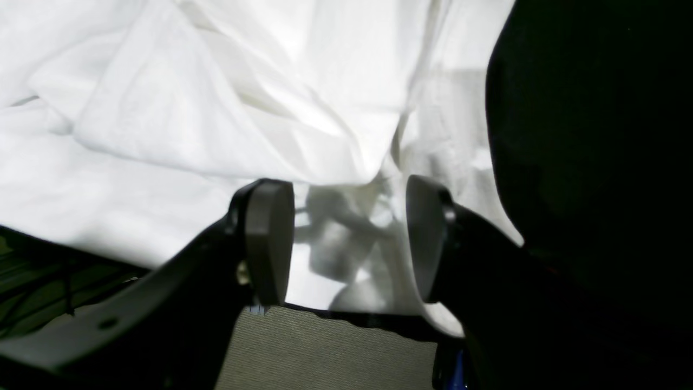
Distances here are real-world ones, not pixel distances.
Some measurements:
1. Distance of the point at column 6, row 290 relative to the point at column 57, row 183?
around 7.5 inches
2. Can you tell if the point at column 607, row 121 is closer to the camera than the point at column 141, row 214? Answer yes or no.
yes
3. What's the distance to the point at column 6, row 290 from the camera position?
around 11.1 inches
